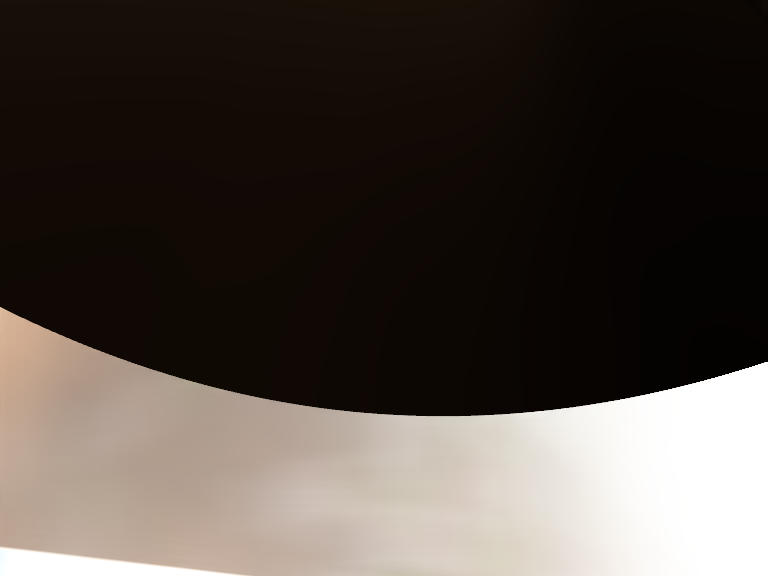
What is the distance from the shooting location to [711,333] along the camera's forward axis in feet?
0.147

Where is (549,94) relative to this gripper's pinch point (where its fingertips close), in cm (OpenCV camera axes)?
(1.6, -3.2, -10.9)

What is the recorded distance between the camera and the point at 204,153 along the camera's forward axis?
0.167 ft

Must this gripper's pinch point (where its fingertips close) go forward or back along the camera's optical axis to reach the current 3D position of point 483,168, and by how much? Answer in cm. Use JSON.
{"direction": "back", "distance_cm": 12.1}

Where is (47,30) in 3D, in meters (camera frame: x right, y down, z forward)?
(-0.030, -0.023, 0.061)

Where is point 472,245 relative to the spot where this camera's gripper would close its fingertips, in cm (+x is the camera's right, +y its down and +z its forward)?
(0.6, -1.6, -12.9)

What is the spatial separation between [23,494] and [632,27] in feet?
0.273

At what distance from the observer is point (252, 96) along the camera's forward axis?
0.058m

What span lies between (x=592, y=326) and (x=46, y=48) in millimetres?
50

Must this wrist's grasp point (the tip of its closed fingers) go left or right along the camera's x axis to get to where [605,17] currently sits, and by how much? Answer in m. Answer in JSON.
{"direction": "right", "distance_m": 0.027}

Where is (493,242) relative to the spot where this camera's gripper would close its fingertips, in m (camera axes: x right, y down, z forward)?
(0.008, -0.016, -0.128)

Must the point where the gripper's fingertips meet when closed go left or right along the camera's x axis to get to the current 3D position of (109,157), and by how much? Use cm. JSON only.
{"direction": "left", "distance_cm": 2.0}

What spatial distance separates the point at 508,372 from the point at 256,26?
0.152 ft

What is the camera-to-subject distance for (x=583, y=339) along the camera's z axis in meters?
0.043

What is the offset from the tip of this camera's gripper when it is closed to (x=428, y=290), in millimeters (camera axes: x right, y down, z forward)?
(3, -13, -133)

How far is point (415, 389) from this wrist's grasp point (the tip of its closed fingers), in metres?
0.139

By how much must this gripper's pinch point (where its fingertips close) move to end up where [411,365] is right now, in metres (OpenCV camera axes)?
(0.001, -0.009, -0.137)

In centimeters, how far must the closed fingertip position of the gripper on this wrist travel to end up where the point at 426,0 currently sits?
10.7
